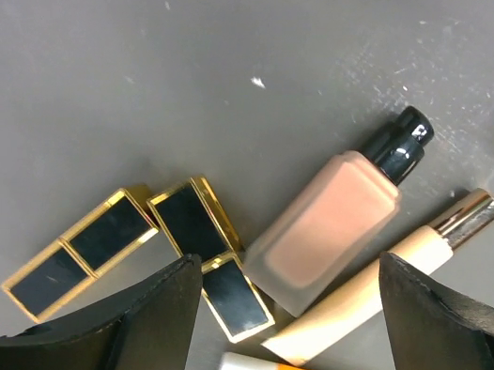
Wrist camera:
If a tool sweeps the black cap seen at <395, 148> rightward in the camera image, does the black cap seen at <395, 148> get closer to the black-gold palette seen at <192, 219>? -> no
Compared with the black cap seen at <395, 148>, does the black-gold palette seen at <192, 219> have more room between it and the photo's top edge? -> yes
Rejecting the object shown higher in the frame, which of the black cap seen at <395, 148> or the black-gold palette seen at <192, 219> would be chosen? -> the black-gold palette
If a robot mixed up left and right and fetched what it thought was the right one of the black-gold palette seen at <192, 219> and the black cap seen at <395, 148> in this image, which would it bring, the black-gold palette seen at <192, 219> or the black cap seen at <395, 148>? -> the black-gold palette
